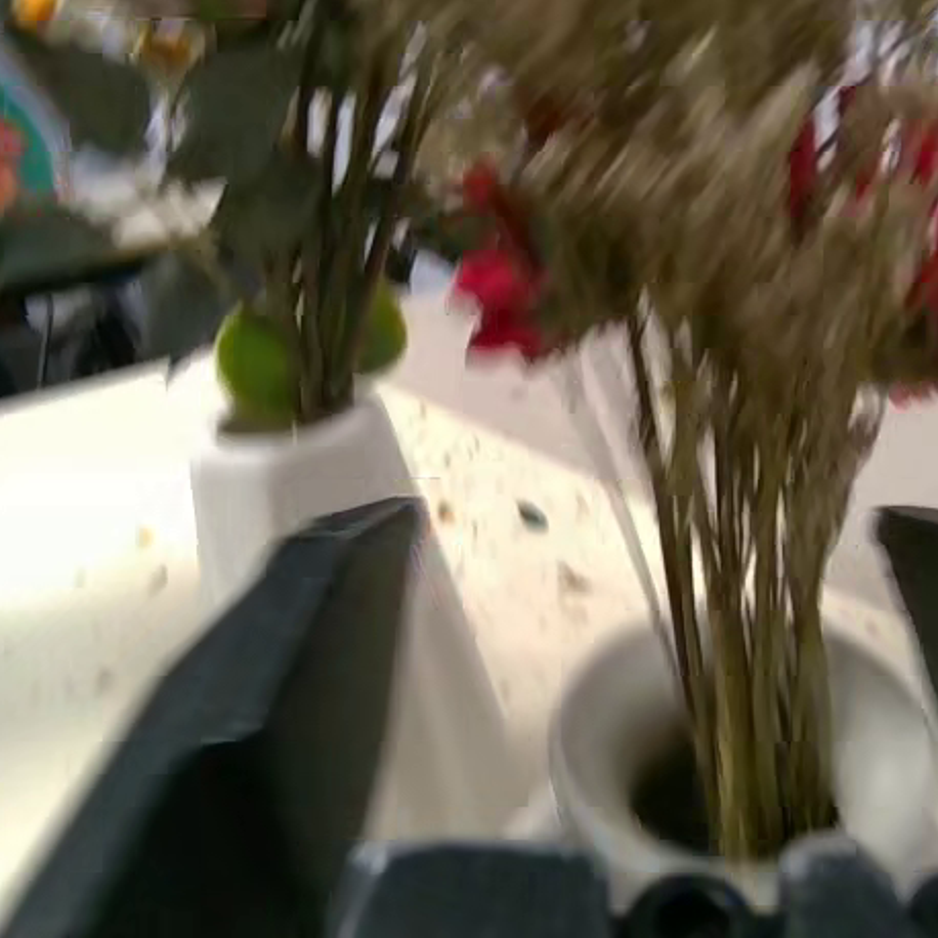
Give the 3D distance separating the green leaf at [236, 97] and the tall vase at [451, 775]. In m, please.

0.16 metres

